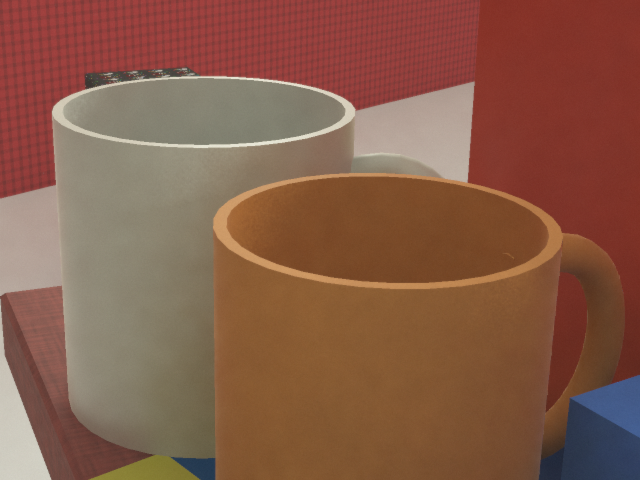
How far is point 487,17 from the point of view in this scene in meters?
0.339

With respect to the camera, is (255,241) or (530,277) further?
(255,241)

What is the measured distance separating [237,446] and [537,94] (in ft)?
0.465

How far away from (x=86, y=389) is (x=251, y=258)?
0.130 meters

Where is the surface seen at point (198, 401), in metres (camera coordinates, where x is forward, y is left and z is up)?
(0.330, 0.035, -0.047)

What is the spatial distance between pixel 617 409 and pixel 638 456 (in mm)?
14

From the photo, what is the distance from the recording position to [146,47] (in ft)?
9.739

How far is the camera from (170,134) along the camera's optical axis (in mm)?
390

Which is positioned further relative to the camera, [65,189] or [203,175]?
[65,189]

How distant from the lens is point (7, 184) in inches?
108.47

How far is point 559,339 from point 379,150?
2903 millimetres

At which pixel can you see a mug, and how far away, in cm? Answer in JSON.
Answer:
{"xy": [396, 345], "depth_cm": 22.7}

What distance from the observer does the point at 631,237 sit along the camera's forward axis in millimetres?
316

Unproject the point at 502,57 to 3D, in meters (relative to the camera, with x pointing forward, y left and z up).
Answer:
(0.338, -0.054, 0.054)

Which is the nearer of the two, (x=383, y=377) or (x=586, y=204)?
(x=383, y=377)

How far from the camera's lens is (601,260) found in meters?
0.291

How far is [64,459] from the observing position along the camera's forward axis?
13.53 inches

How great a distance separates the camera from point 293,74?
3.409 meters
